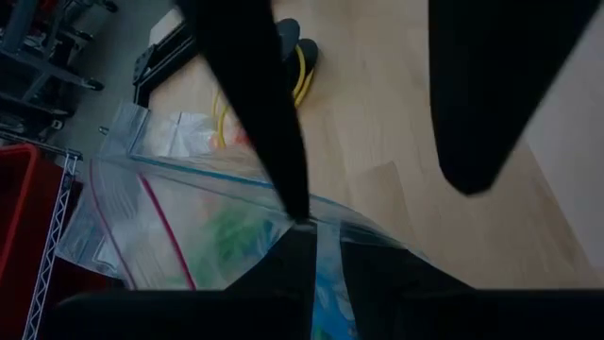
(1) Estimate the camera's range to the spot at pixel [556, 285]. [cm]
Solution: 16.9 centimeters.
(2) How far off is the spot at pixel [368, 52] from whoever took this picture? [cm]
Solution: 29.2 centimeters.
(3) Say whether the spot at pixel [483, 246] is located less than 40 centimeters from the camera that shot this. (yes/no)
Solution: Yes.
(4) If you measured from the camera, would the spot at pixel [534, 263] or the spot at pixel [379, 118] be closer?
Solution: The spot at pixel [534, 263].
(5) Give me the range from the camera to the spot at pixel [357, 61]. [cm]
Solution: 29.7 centimeters.
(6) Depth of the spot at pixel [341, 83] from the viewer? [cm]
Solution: 30.1 centimeters.
